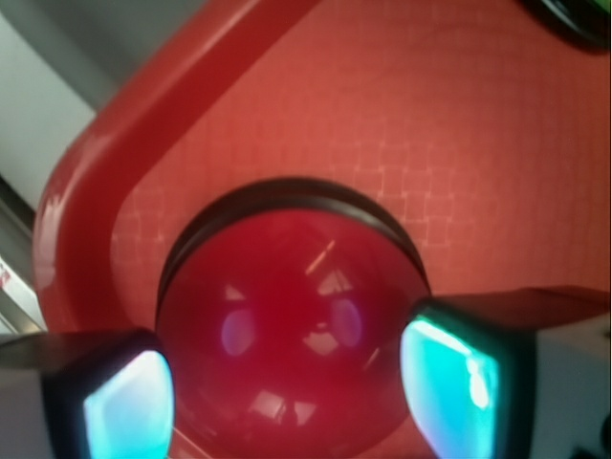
- Which sits closer to the camera, point (99,135) or point (456,266), in this frame?
- Point (99,135).
- How far is point (47,145) from me, looking through this camera (centimeters)?
- 10.3 cm.
- Let me check the distance from point (185,208) to point (47,145). (Unit: centimeters)
- 5.5 cm.
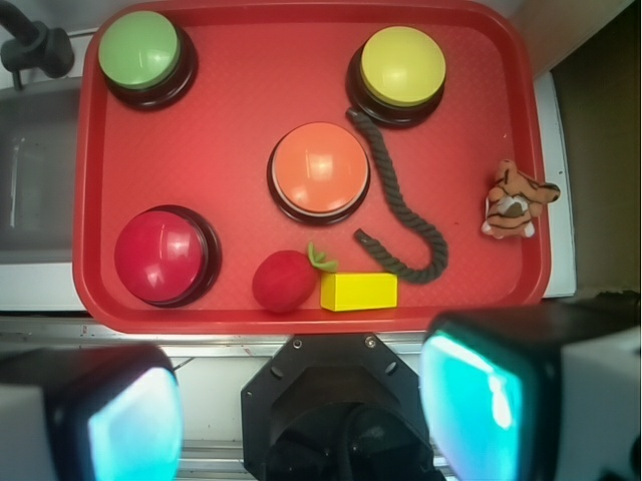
- How far is point (157,221) from me, looking through this camera (centimeters)?
- 24.3 cm.
- Let me check the distance from point (141,338) to point (548,93). (Unit: centimeters)
- 43.1 cm.
